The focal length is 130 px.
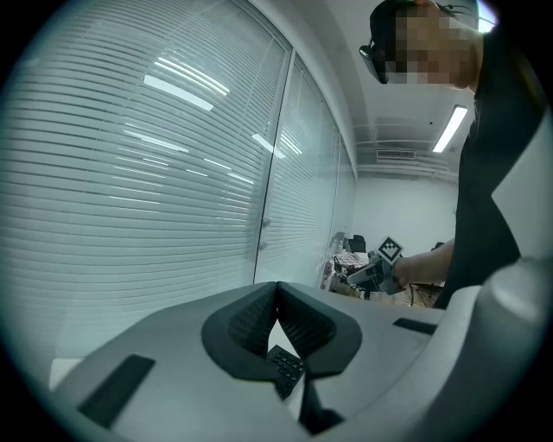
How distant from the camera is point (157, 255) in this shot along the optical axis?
0.28 metres

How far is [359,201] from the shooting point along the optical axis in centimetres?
374.0

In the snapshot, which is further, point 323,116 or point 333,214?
point 333,214

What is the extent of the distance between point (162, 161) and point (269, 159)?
0.42 metres

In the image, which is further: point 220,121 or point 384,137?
point 384,137

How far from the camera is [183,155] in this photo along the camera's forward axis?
0.983 ft

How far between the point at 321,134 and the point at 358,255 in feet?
6.59

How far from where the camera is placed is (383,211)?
3.38 meters

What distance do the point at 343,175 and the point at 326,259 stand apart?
4.484ft

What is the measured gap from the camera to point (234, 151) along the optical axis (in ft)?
1.40

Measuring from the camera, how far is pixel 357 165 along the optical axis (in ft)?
11.65

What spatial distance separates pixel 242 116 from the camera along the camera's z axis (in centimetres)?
41.9

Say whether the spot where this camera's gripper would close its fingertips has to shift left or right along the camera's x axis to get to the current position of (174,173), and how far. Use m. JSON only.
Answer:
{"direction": "left", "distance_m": 0.289}

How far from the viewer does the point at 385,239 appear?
0.978 ft

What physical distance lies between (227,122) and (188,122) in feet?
0.46

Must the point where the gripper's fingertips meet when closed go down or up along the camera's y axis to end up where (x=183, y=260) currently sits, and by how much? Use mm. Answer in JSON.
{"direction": "down", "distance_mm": 70}

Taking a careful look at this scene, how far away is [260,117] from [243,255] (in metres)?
0.60

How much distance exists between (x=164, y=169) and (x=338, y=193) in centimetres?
187.3

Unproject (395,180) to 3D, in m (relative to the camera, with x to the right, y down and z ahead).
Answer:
(3.812, -1.264, 3.286)

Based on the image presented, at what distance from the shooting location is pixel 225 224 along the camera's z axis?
1.459 feet

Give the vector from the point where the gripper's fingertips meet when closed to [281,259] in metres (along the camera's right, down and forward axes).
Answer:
(0.013, 0.180, 0.636)

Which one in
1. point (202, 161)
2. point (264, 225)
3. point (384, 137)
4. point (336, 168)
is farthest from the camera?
point (384, 137)

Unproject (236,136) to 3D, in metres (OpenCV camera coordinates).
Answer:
(-0.151, -0.305, 0.419)

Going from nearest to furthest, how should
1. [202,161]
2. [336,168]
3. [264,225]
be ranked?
[202,161] < [264,225] < [336,168]

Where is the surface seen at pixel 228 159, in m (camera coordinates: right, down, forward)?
(-0.171, -0.211, 0.414)

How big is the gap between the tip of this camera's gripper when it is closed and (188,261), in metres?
0.38

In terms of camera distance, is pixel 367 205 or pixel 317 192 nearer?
pixel 317 192
